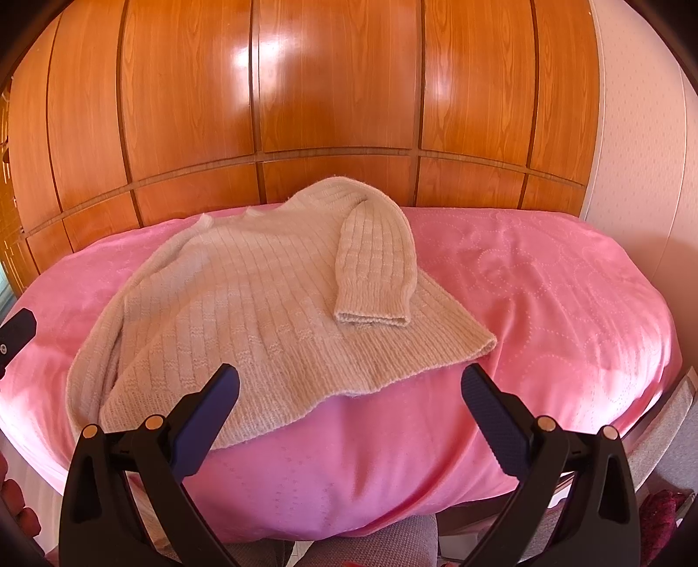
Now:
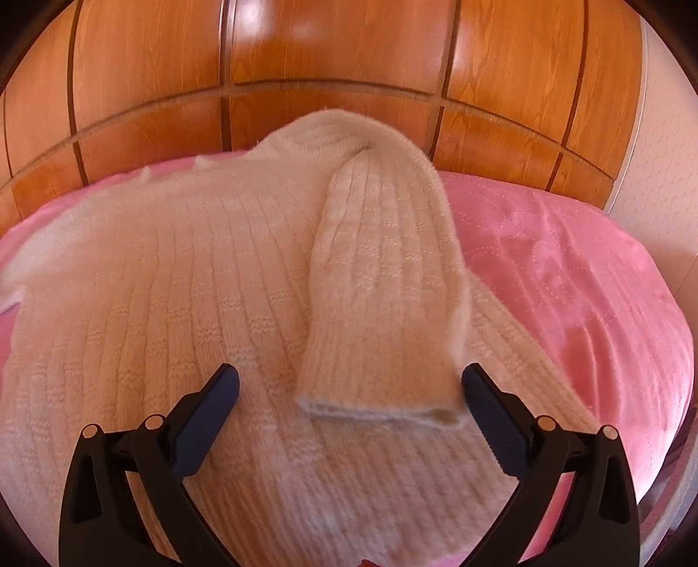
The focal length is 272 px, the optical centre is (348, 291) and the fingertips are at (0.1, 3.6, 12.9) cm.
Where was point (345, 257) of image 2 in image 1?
[352, 266]
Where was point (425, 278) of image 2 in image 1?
[393, 273]
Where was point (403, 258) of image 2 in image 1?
[382, 264]
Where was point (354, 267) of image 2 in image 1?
[356, 269]
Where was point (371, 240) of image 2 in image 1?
[365, 257]
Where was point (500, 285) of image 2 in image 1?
[442, 277]
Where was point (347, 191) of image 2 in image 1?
[352, 232]
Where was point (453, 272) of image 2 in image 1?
[409, 270]
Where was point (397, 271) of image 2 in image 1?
[378, 270]
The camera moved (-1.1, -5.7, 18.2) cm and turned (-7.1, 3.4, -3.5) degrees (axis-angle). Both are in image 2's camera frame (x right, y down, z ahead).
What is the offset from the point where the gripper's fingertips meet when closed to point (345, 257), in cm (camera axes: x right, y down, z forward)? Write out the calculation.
In image 1: (352, 266)
Lens distortion: small
With the camera's turn undone = (352, 266) rotated by (7.1, -3.4, 3.5) degrees = (338, 231)
Disparity in y = 231 − 257 = -26 px
Pixels from centre = 231 − 291 = -60 px
Depth = (focal length × move down − pixels from centre × move ahead) ÷ disparity = (272 × (-5.7) − (-60) × 18.2) ÷ (-26) = (-1550.4 − (-1092)) ÷ (-26) = -458.4 ÷ (-26) = 17.6 cm
Right of the camera = (x − centre x) × depth ÷ focal length = (345 − 348) × 17.6 ÷ 272 = -0.2 cm
Down from the camera = (y − centre y) × depth ÷ focal length = (257 − 291) × 17.6 ÷ 272 = -2.2 cm
From the fingertips = (right, down, depth) − fingertips = (-0.2, -2.2, 17.6) − (0.1, 3.6, 12.9) = (-0.3, -5.8, 4.7) cm
Between the fingers? no
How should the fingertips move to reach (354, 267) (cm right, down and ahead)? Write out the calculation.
In image 1: (356, 269)
Lens distortion: small
With the camera's turn undone = (356, 269) rotated by (7.1, -3.4, 3.5) degrees = (342, 235)
Disparity in y = 235 − 267 = -32 px
Pixels from centre = 235 − 291 = -56 px
Depth = (focal length × move down − pixels from centre × move ahead) ÷ disparity = (272 × (-5.7) − (-56) × 18.2) ÷ (-32) = (-1550.4 − (-1019.2)) ÷ (-32) = -531.2 ÷ (-32) = 16.6 cm
Right of the camera = (x − centre x) × depth ÷ focal length = (354 − 348) × 16.6 ÷ 272 = 0.4 cm
Down from the camera = (y − centre y) × depth ÷ focal length = (267 − 291) × 16.6 ÷ 272 = -1.5 cm
From the fingertips = (right, down, depth) − fingertips = (0.4, -1.5, 16.6) − (0.1, 3.6, 12.9) = (0.3, -5.1, 3.7) cm
Between the fingers? no
